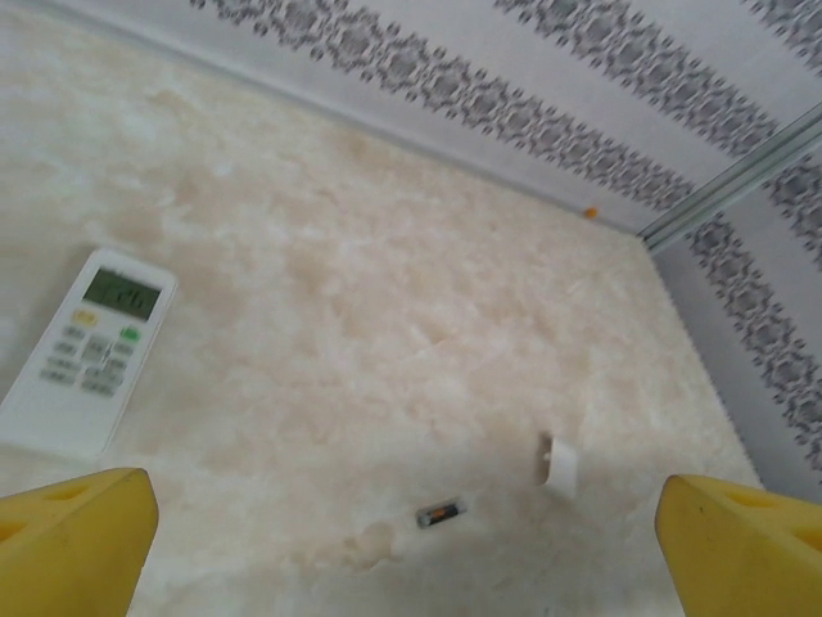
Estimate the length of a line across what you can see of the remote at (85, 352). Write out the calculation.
True span ≈ 12.8 cm
Edges: (43, 450), (128, 257)
Span in pixels = sqrt((128 - 43)^2 + (450 - 257)^2) = 211 px
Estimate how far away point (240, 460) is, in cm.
31.8
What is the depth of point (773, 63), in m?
0.635
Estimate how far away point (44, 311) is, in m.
0.300
